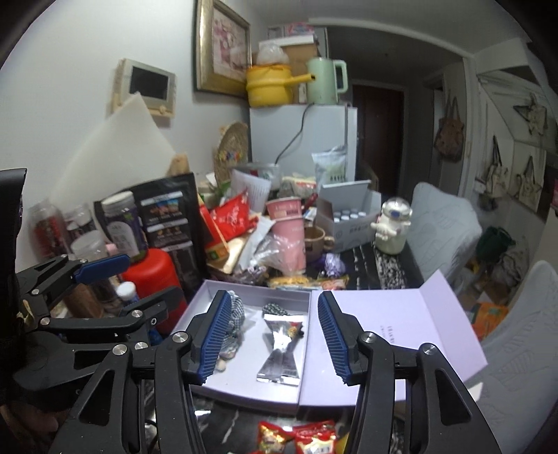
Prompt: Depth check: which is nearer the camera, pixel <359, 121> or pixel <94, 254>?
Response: Pixel <94, 254>.

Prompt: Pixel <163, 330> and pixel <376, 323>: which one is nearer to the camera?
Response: Pixel <376, 323>.

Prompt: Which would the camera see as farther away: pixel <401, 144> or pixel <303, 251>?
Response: Pixel <401, 144>.

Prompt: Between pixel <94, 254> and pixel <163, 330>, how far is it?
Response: 0.208 m.

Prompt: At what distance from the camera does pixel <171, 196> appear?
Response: 0.378 m.

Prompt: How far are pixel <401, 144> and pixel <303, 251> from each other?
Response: 3.626 m.

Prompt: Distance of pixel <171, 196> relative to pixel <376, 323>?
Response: 0.433 m.

